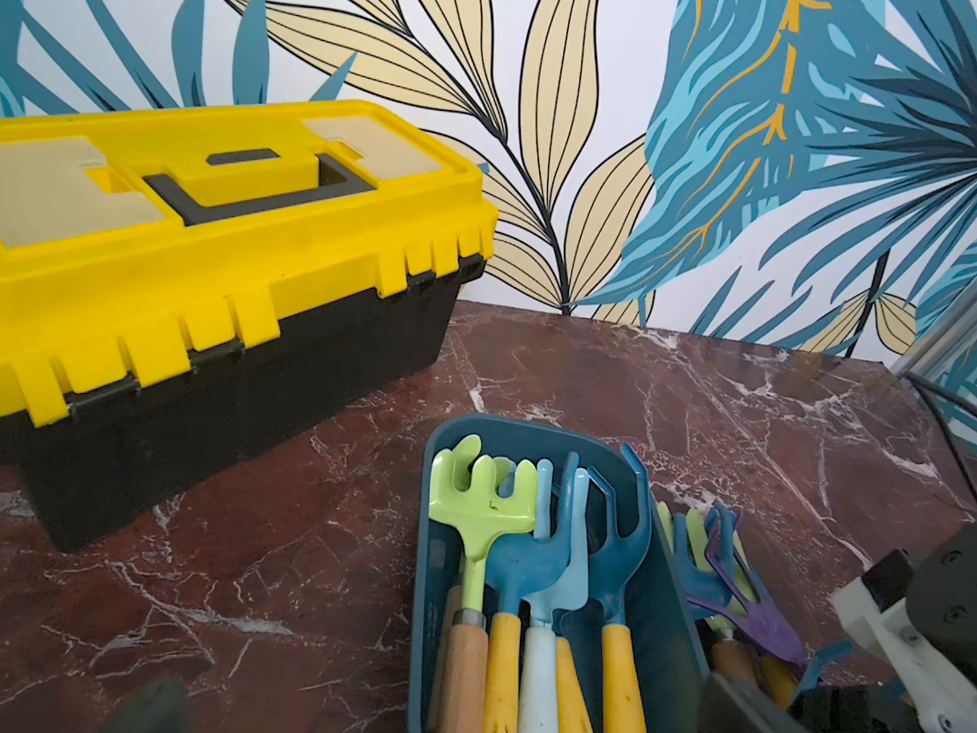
to line up with the gripper, the yellow-lidded toolbox at (161, 284) should go in the frame to the right.
In image terms, to be aligned with the gripper, the storage box at (670, 662) must travel to the left.
In this shot, the vertical image direction of the yellow-lidded toolbox at (161, 284) with respect to the storage box at (670, 662) is up.
